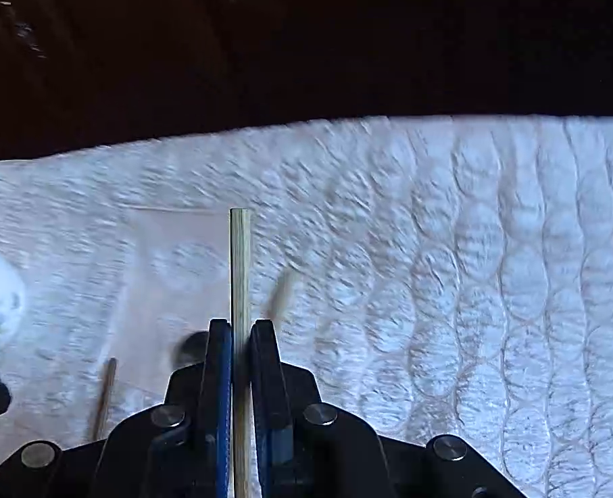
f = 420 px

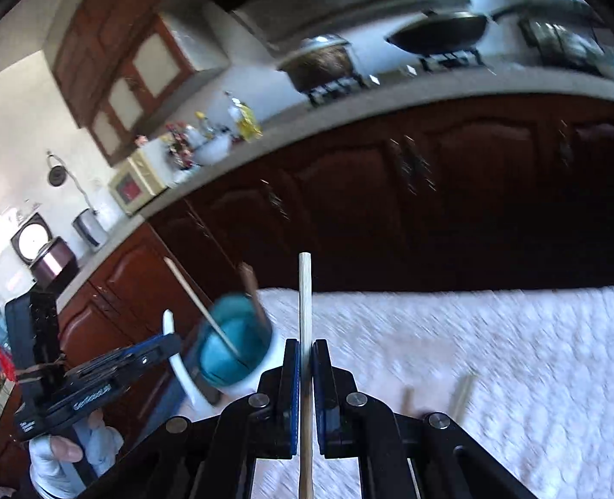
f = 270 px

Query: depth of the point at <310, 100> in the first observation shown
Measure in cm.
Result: 72.3 centimeters
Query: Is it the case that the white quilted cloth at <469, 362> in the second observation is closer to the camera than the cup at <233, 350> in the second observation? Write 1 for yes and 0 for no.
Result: 1
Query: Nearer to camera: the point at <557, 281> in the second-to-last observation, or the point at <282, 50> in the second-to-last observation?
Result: the point at <557, 281> in the second-to-last observation
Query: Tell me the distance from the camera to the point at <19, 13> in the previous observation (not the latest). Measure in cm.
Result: 53.2 centimeters
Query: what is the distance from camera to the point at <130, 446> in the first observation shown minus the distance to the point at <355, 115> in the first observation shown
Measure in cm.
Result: -67.6 centimeters
